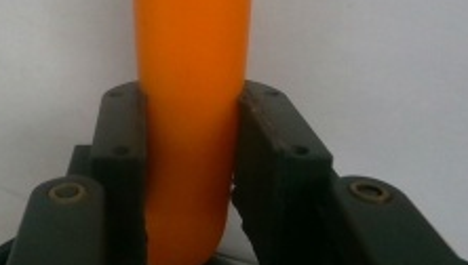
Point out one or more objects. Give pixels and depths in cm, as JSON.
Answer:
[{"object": "brush handle", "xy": [193, 38], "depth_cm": 8.5}]

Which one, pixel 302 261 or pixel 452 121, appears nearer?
pixel 302 261

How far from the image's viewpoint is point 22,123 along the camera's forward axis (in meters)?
0.13

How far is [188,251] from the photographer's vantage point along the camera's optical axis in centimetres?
10.6

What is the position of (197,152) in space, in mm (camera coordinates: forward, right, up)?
(94, -8, -4)

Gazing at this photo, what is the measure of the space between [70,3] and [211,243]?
0.08 m

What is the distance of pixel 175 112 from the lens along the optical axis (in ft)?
0.30

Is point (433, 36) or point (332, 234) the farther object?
point (433, 36)

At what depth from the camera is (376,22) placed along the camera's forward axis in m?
0.15

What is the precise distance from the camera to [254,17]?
144 mm

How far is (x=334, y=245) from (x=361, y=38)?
0.09 m

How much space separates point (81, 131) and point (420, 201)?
104 millimetres

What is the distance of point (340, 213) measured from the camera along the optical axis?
7.2 cm

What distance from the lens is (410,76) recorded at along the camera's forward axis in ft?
0.49

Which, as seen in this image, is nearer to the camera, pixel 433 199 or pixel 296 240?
pixel 296 240

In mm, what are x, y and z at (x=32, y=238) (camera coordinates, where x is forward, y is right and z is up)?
(58, -26, -14)

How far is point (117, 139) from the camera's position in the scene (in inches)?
3.05

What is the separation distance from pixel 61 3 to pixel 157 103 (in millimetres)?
68
